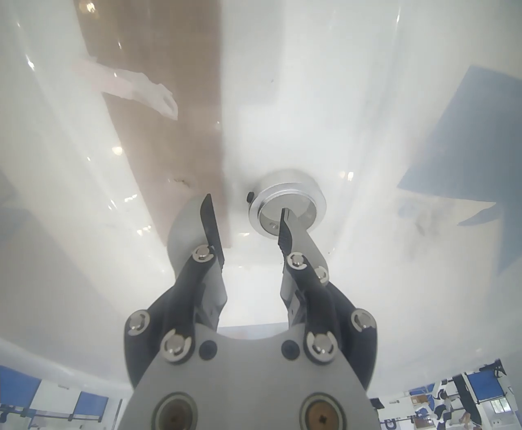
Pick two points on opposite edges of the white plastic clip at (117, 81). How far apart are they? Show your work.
Real span ≈ 5.1 cm
Endpoints: (74, 65), (176, 103)
Span in the image = √((176 − 74)² + (103 − 65)²) = 109 px
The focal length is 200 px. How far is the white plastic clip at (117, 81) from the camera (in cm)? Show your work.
Distance from the camera = focal length × real span ÷ span in the image = 200 × 5.1 ÷ 109 = 9.4 cm
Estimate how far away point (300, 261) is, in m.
0.091
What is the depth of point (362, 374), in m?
0.058
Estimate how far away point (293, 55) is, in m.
0.081
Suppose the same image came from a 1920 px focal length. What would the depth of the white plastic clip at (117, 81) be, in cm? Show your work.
Distance from the camera = focal length × real span ÷ span in the image = 1920 × 5.1 ÷ 109 = 89.8 cm
